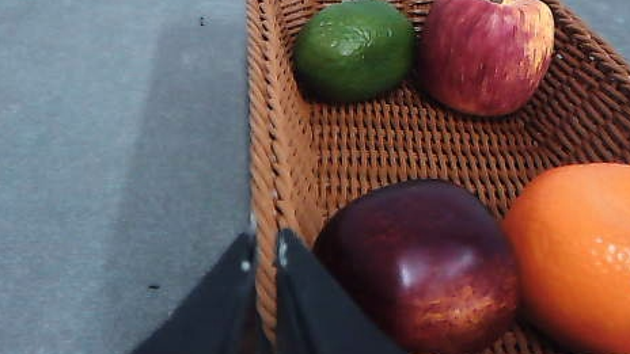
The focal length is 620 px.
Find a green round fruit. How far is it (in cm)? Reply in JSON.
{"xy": [355, 49], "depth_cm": 33.3}
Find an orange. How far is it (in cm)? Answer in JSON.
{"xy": [602, 258], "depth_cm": 20.3}
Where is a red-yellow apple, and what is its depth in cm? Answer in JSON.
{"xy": [486, 48], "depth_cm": 32.6}
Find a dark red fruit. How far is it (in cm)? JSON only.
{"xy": [425, 265], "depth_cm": 19.2}
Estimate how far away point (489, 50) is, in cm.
32.6
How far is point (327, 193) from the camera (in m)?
0.303
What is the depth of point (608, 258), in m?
0.202
